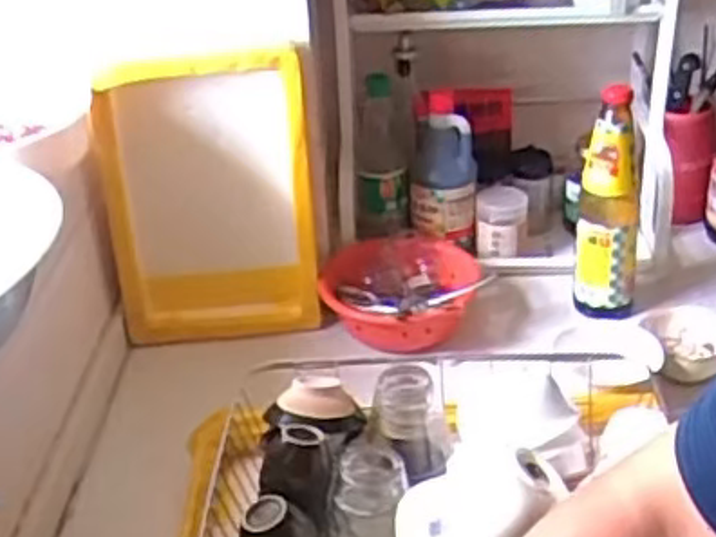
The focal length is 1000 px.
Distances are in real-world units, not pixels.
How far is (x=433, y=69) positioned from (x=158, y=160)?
0.386 m

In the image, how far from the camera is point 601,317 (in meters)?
1.176

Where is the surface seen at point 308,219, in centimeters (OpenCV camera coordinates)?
(-5.9, -5.8, 119.0)

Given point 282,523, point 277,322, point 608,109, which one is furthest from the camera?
point 277,322

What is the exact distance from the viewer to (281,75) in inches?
42.63

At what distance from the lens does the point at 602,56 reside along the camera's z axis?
53.87 inches

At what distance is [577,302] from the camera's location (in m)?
1.232

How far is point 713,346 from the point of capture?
110.3cm

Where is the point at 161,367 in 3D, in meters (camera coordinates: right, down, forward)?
(-0.232, 0.117, 1.202)

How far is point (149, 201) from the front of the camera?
115.1cm

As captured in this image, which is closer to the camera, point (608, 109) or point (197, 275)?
point (608, 109)

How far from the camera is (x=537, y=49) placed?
4.516ft

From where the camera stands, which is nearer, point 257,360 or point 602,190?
point 602,190

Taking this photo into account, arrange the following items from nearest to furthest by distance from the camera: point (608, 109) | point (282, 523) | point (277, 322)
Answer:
point (282, 523), point (608, 109), point (277, 322)

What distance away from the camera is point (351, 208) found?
1.275m

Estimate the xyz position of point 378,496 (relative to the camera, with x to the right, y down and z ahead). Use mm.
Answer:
(17, 181, 810)

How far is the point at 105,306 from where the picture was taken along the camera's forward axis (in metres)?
1.152

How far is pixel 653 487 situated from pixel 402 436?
0.499 m

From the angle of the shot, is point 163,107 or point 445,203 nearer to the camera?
point 163,107

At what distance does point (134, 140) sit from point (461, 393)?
0.448 metres

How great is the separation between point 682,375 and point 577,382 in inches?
6.13

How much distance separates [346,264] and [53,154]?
38.9 centimetres
